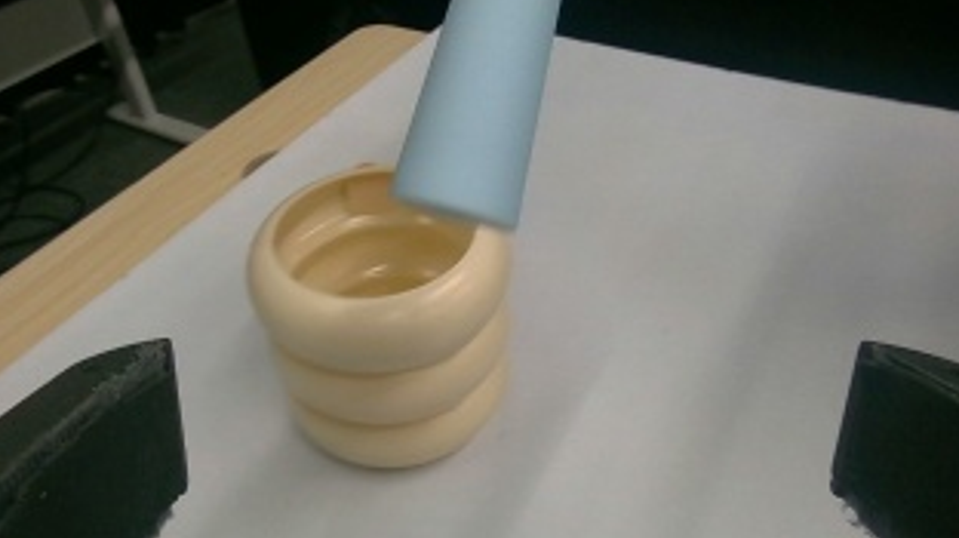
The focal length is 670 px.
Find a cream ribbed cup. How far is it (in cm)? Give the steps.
Position in the image: (379, 278)
Edge pixels: (379, 170), (379, 465)
Apparent size = 465 - 170 = 295 px
Actual size ~ 12.7 cm
Distance = focal length * actual size / apparent size = 670 * 12.7 / 295 = 28.8 cm
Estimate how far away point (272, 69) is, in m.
1.619
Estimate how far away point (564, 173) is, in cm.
44.4
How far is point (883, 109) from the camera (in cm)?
48.4
